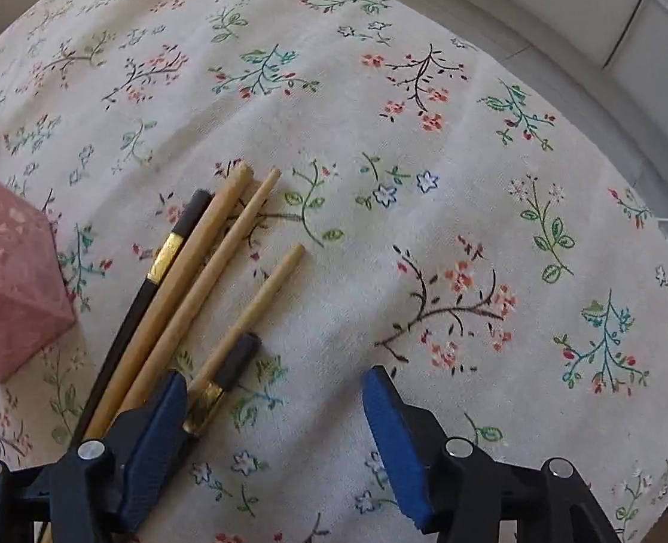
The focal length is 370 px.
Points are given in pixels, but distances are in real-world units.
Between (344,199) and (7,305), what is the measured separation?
133 mm

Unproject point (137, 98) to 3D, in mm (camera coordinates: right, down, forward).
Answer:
(-102, -96, 164)

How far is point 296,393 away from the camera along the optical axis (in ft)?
0.391

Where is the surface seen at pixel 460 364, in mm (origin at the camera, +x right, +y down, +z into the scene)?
(46, 32, 122)

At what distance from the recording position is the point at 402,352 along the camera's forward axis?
0.124 meters

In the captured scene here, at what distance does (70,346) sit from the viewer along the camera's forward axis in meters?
0.125

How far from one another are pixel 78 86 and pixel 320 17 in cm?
15.8

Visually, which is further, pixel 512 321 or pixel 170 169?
pixel 170 169

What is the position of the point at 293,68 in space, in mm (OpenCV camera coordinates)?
(-16, -100, 162)

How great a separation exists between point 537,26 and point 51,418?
0.784m

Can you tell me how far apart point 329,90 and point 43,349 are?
0.178 metres

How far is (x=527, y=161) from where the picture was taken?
143 millimetres

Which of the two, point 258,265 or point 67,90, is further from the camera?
point 67,90

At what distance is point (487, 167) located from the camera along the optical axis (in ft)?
0.467

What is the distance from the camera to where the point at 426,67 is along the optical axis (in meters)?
0.161

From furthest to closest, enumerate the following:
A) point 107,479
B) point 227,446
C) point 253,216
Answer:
point 253,216 > point 227,446 > point 107,479

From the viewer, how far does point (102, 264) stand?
135mm

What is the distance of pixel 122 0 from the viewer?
191 mm

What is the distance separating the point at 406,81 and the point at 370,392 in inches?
5.43

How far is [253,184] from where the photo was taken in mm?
143

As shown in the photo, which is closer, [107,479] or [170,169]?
[107,479]

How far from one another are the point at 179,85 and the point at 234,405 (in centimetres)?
15.8

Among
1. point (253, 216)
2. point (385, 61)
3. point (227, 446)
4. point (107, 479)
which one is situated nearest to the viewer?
point (107, 479)
